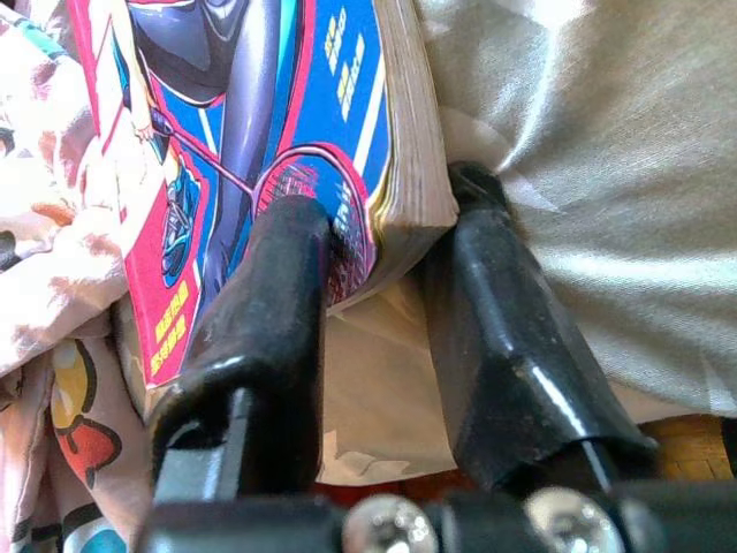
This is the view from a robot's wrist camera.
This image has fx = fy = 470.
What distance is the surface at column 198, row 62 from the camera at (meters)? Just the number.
0.127
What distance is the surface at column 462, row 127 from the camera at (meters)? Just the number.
0.081
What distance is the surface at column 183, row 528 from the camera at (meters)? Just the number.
0.049
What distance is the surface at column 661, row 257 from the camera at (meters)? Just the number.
0.075
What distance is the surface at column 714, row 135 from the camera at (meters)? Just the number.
0.065
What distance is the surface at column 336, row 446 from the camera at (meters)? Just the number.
0.138
